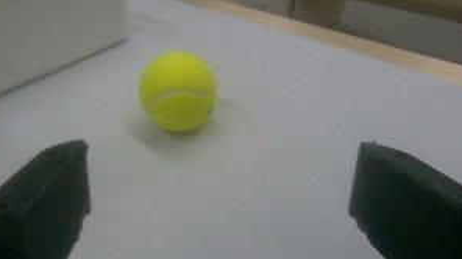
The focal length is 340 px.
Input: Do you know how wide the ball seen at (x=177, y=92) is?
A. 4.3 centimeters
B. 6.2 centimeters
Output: B. 6.2 centimeters
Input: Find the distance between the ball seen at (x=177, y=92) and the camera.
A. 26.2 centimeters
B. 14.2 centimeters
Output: A. 26.2 centimeters
